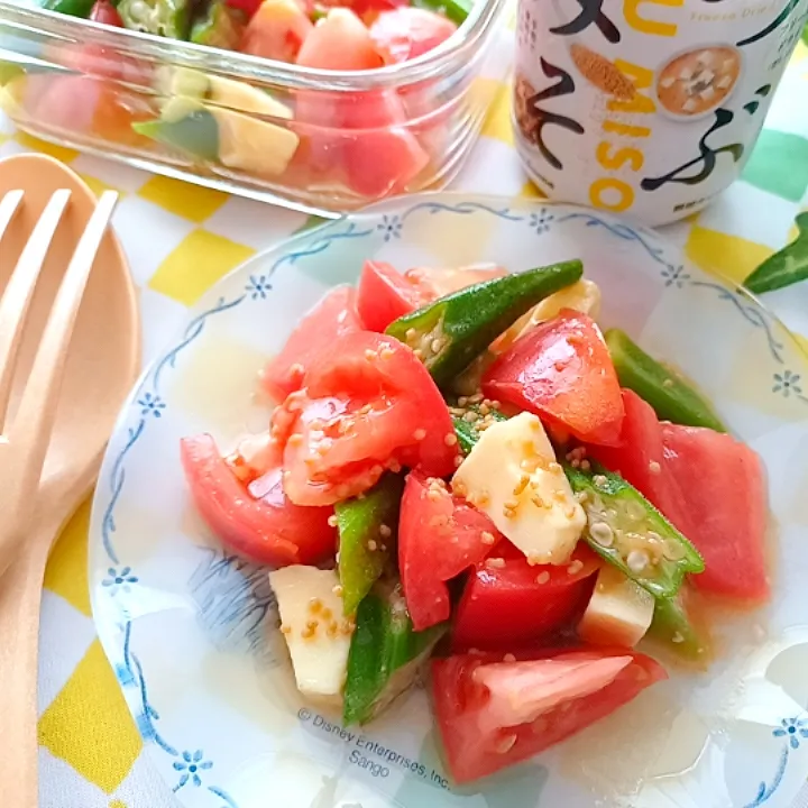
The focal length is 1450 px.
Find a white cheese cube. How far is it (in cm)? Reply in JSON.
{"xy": [523, 489], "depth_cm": 27.6}
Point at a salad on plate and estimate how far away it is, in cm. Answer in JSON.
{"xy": [486, 507], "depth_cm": 27.9}
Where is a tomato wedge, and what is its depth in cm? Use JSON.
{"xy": [529, 701], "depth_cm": 26.1}
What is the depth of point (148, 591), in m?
0.286
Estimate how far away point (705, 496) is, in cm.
29.4
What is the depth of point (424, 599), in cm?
27.6
